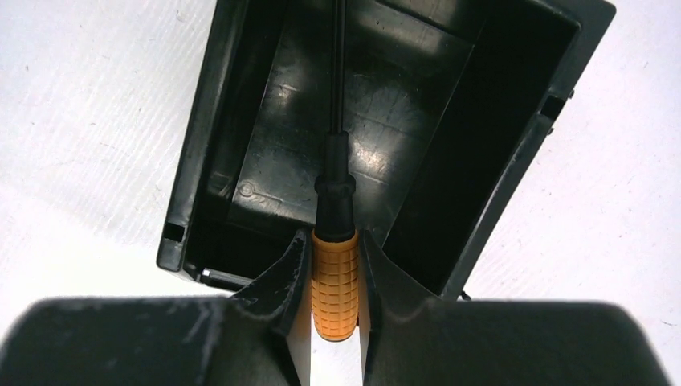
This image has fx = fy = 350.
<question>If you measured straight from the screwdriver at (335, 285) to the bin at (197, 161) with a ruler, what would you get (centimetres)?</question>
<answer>7.0</answer>
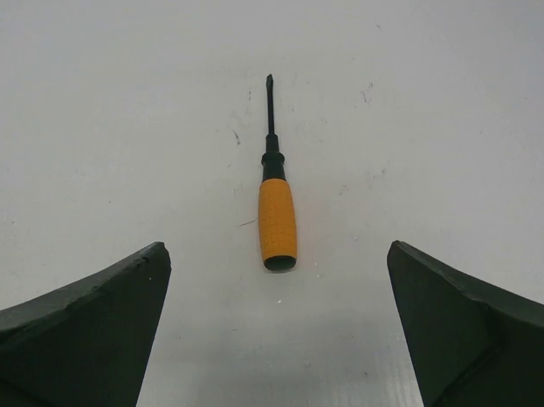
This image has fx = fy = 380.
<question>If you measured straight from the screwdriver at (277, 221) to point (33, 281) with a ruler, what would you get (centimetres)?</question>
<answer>15.5</answer>
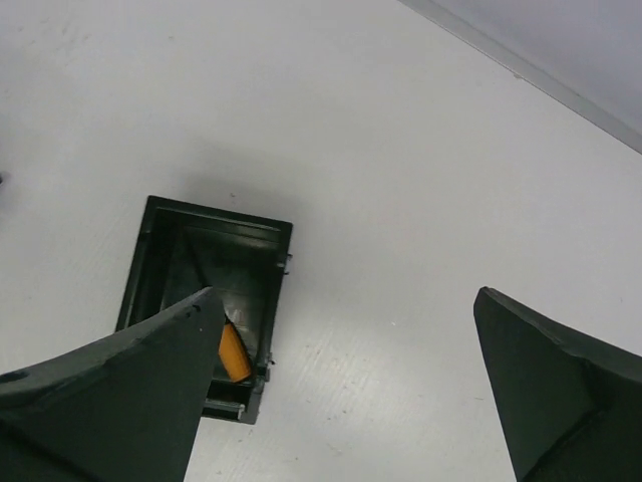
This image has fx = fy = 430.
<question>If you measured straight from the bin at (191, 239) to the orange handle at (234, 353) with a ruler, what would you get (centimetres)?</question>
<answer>11.9</answer>
